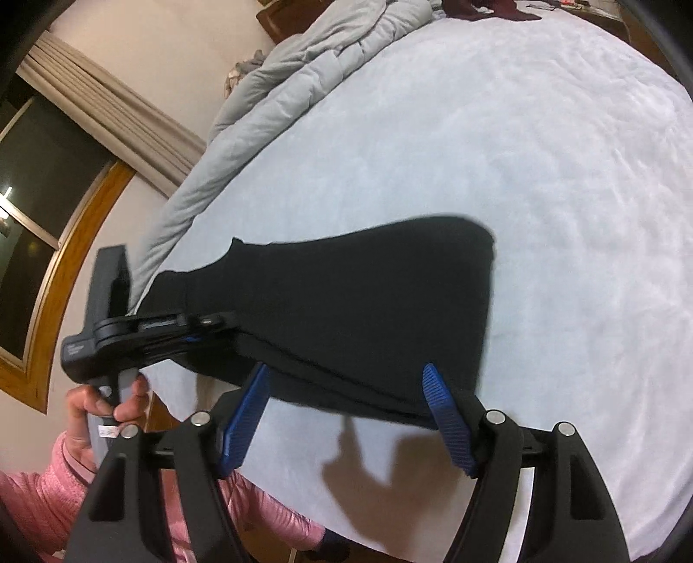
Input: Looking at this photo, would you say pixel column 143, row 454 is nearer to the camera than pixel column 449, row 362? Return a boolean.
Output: True
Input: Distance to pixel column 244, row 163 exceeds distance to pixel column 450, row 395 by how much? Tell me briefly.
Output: Close to 59.1 centimetres.
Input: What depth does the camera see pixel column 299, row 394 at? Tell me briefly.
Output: Depth: 22.5 centimetres.
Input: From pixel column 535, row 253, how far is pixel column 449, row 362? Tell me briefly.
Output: 11.2 centimetres
